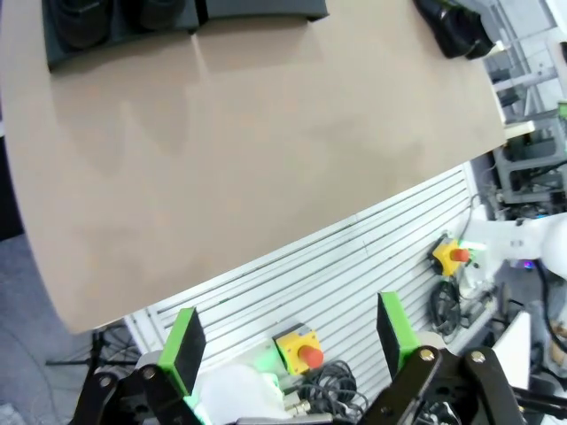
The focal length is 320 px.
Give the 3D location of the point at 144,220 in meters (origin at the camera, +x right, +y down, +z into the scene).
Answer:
(-0.187, 0.003, 0.402)

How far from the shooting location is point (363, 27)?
585 millimetres

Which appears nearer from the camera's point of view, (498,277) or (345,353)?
(345,353)

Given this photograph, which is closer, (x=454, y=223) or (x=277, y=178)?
(x=277, y=178)

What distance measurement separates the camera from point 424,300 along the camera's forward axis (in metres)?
0.827

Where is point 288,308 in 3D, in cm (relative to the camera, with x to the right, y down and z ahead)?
(0.6, 18.8, 64.6)

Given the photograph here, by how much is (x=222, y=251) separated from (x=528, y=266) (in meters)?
3.168

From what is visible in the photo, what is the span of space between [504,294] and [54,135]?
3097 mm

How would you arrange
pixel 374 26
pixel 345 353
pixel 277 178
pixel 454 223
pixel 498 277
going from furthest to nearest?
pixel 498 277, pixel 454 223, pixel 345 353, pixel 374 26, pixel 277 178

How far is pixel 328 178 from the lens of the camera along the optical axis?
1.735 ft

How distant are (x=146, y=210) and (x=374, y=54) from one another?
0.530 meters

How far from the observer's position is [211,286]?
22.84 inches

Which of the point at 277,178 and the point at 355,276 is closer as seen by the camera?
the point at 277,178

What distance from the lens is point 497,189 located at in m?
2.304

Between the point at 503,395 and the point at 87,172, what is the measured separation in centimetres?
45.8

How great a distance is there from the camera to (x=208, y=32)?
17.44 inches

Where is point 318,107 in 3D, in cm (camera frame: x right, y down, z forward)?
(5.7, -18.8, 52.6)

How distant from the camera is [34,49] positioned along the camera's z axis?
0.321m

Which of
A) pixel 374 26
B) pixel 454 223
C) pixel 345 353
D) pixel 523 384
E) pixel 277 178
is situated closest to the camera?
pixel 277 178

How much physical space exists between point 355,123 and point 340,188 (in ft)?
0.419

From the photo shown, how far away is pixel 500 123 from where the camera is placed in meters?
0.830

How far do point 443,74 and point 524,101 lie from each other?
350.9 centimetres

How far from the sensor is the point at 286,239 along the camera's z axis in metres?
0.492
